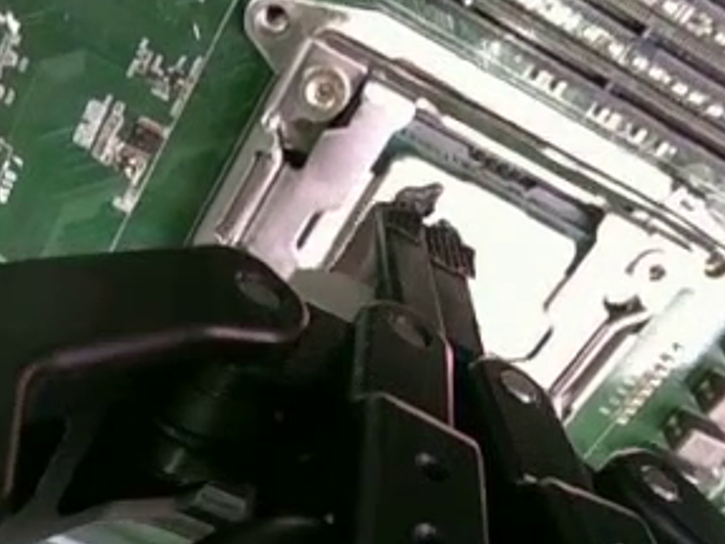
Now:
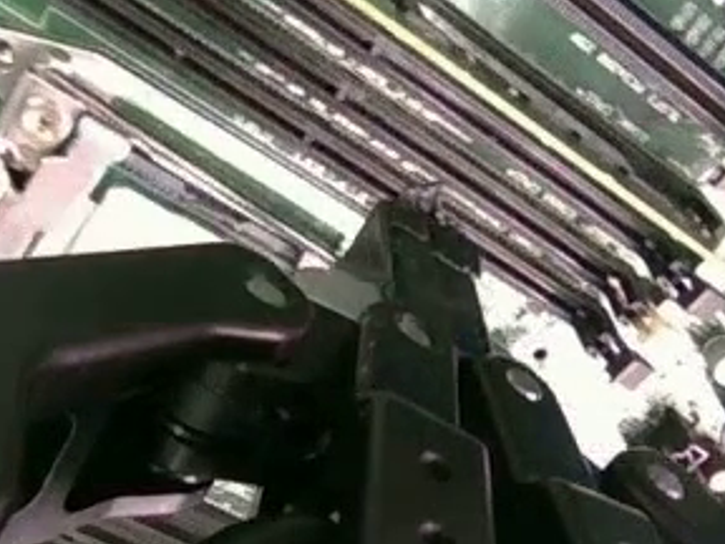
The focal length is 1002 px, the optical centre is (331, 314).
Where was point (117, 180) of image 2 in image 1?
[399, 149]
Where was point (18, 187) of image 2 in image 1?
[296, 165]
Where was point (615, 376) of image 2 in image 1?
out of view
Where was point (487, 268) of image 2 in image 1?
out of view
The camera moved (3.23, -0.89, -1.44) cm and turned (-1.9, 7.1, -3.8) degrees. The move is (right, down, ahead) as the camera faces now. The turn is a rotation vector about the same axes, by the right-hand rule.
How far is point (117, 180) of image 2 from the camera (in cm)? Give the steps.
In image 1: (399, 149)
Lens distortion: small
With the camera's turn undone = (399, 149) rotated by (1.9, -7.1, 3.8) degrees = (287, 116)
Parallax in x = 287 - 117 = 170 px
Pixels from centre = 287 - 331 = -44 px
Depth = (focal length · move right - pixels from centre · move ahead) / parallax = (1002 · 3.23 - (-44) · (-1.44)) / 170 = (3236.46 - 63.36) / 170 = 3173.1 / 170 = 18.7 cm
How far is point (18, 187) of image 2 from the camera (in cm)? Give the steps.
In image 1: (296, 165)
Lens distortion: small
With the camera's turn undone = (296, 165) rotated by (1.9, -7.1, 3.8) degrees = (181, 123)
Parallax in x = 181 - 18 = 163 px
Pixels from centre = 181 - 331 = -150 px
Depth = (focal length · move right - pixels from centre · move ahead) / parallax = (1002 · 3.23 - (-150) · (-1.44)) / 163 = (3236.46 - 216) / 163 = 3020.46 / 163 = 18.5 cm
